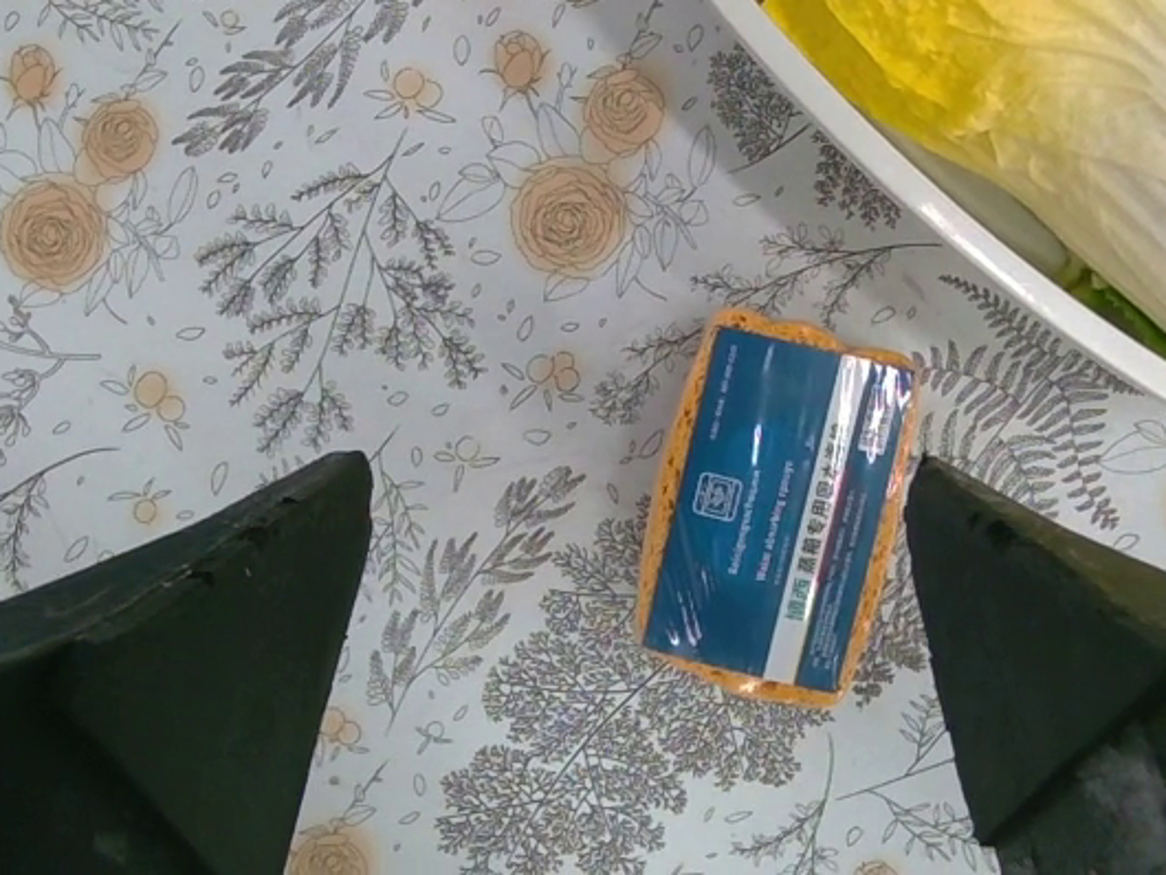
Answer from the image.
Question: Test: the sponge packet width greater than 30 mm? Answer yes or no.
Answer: yes

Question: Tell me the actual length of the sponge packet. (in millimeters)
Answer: 109

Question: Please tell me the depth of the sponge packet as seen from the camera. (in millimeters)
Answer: 281

